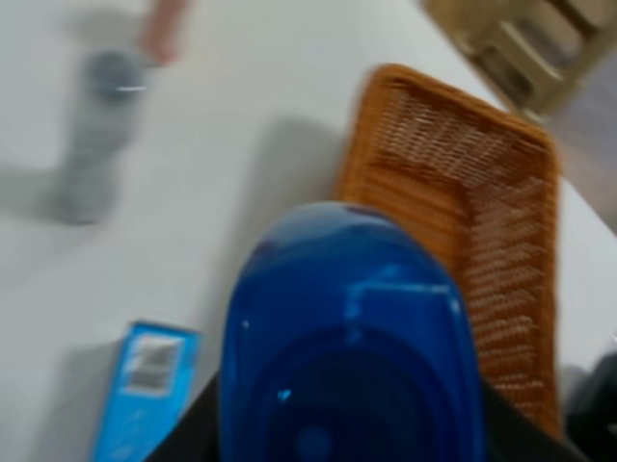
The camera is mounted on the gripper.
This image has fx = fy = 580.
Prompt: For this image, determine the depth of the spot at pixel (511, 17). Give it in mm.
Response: 1646

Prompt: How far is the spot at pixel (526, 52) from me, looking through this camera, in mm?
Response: 1664

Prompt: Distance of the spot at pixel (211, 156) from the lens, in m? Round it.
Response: 0.48

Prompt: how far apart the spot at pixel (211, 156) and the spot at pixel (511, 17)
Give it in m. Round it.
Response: 1.43

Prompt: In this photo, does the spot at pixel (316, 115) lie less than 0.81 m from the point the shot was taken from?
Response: yes

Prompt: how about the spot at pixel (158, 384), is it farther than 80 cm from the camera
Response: no

